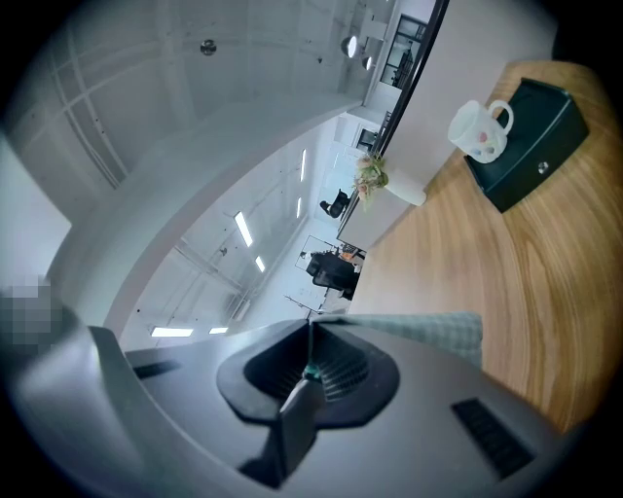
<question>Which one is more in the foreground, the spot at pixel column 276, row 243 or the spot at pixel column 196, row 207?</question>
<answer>the spot at pixel column 196, row 207</answer>
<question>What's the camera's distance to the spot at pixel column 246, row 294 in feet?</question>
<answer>15.6 feet</answer>
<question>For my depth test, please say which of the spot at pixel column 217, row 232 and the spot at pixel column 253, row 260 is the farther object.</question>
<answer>the spot at pixel column 253, row 260</answer>
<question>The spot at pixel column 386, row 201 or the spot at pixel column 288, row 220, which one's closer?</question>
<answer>the spot at pixel column 386, row 201</answer>
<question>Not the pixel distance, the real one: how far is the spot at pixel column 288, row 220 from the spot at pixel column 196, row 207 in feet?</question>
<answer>15.1 feet</answer>
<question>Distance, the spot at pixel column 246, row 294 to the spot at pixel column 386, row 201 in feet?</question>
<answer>17.2 feet</answer>
